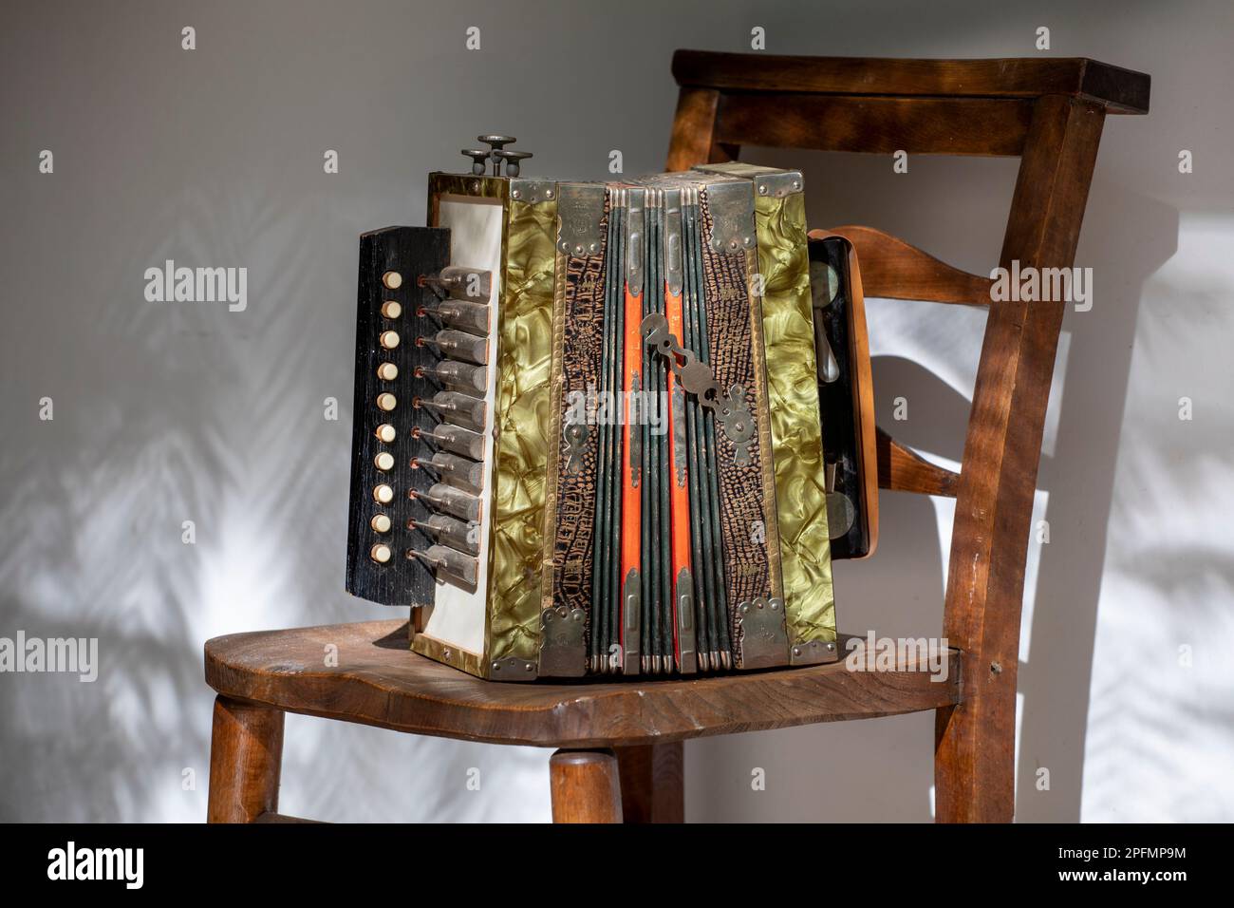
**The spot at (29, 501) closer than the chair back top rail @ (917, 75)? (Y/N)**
N

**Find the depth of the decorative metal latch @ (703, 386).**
Roughly 1.17 m from the viewpoint.

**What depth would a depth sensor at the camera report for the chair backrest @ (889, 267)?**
About 1.33 m.

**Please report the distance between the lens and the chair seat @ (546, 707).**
1.11 m or so.

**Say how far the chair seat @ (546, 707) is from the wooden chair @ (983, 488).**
approx 0.30 m

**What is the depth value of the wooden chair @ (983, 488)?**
The wooden chair @ (983, 488) sits about 1.25 m away.

